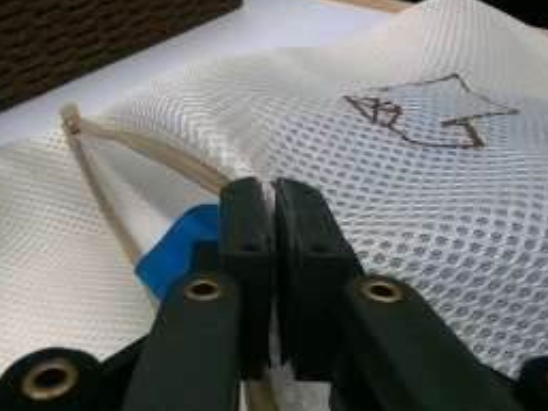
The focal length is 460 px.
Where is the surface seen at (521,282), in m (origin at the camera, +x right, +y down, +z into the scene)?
(0.065, 0.020, 0.130)

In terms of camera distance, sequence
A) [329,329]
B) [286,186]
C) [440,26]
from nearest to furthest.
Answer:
[329,329] → [286,186] → [440,26]

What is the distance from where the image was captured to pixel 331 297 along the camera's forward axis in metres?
0.081

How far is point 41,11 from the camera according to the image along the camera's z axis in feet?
1.062

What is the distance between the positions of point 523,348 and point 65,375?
0.411 feet

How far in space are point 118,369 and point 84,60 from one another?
0.361m

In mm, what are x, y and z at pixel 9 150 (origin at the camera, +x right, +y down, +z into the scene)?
(-146, -31, 241)

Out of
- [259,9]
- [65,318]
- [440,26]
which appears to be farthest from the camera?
[259,9]

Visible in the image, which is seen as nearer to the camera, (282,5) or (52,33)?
(52,33)

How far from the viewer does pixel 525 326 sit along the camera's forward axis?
0.441 ft

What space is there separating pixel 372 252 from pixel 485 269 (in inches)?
1.15

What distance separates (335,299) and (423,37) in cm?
26.5

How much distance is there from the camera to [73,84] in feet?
1.193

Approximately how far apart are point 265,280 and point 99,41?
0.354 metres

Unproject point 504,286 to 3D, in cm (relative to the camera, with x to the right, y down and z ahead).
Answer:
(6.0, 2.1, 13.0)

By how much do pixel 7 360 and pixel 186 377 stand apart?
0.530 ft

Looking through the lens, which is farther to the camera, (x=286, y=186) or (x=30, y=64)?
(x=30, y=64)

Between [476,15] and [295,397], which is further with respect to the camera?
[476,15]

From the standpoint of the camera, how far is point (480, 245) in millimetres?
131

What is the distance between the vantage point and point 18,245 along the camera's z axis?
21.2 centimetres

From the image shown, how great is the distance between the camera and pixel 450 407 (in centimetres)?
5.3

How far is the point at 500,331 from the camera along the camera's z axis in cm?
13.3

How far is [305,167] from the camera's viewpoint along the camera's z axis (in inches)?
6.58
